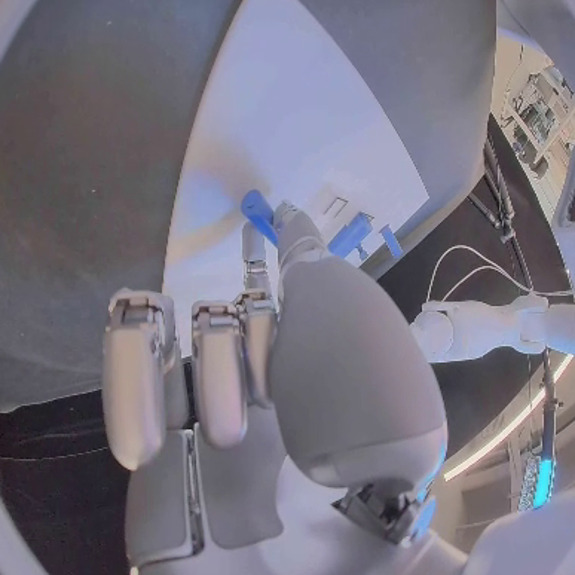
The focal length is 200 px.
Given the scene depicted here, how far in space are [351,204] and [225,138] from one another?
11.9 cm

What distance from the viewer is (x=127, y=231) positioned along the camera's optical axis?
9.8 cm

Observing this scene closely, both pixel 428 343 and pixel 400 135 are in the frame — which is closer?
pixel 400 135

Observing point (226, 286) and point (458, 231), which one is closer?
point (226, 286)

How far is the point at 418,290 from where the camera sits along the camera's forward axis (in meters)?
0.679

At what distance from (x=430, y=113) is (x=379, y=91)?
3.37 inches

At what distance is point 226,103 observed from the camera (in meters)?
0.073

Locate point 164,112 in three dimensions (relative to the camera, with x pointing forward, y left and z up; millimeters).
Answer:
(64, 54, 60)

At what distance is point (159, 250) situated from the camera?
12.6 cm

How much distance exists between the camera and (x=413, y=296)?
69.2 centimetres

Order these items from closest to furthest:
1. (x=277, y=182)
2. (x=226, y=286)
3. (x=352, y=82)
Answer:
(x=352, y=82)
(x=277, y=182)
(x=226, y=286)

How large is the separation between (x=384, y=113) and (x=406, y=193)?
15.8 centimetres

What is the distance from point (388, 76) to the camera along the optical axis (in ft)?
0.299

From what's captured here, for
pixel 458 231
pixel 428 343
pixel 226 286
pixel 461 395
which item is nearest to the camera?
pixel 226 286

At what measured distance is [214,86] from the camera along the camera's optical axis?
65 millimetres

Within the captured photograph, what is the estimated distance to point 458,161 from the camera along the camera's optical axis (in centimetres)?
24.3

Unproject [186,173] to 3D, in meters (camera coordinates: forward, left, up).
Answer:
(0.091, 0.053, 0.047)

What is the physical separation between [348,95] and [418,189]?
0.739ft

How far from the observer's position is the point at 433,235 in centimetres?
61.9

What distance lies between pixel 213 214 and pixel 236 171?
0.030 metres

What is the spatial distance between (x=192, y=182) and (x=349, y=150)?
11.1 cm

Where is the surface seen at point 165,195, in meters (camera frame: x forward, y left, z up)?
(0.098, 0.069, 0.041)
